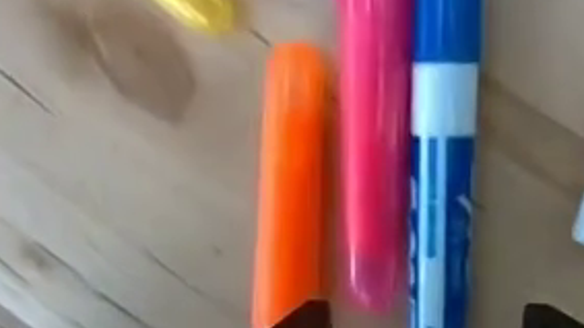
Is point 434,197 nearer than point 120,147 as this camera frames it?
Yes

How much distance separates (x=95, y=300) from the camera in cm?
15.0

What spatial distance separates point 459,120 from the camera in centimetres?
11.1

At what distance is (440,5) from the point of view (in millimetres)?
110

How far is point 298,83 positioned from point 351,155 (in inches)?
0.68

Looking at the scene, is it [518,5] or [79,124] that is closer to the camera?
[518,5]

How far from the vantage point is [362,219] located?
0.392 ft

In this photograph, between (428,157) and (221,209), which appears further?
(221,209)

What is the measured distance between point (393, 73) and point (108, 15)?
63 millimetres

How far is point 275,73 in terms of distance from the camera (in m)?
0.128

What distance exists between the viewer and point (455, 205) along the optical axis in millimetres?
112

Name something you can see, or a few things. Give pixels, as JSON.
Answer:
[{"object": "white band", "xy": [444, 100]}]

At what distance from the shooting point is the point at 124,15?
142mm

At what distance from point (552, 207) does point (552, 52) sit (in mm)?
27

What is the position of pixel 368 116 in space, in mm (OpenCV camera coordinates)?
(14, -8, 117)

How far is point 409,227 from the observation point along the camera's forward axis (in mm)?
118

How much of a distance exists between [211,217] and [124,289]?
27 mm

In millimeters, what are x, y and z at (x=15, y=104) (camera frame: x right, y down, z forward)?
(-59, -12, 153)
